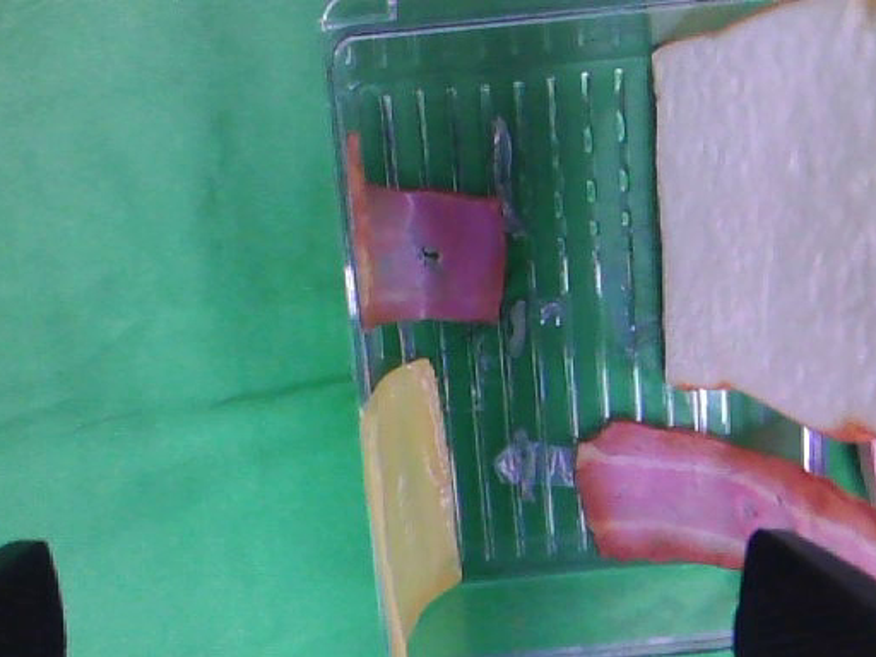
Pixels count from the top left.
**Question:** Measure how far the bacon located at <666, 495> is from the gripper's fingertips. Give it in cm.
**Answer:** approx. 19.9 cm

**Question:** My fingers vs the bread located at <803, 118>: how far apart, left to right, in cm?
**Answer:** right by 9.7 cm

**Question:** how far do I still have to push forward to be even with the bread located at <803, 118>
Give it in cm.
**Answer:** approx. 10.7 cm

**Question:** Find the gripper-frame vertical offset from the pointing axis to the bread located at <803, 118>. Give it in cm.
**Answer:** up by 5.7 cm

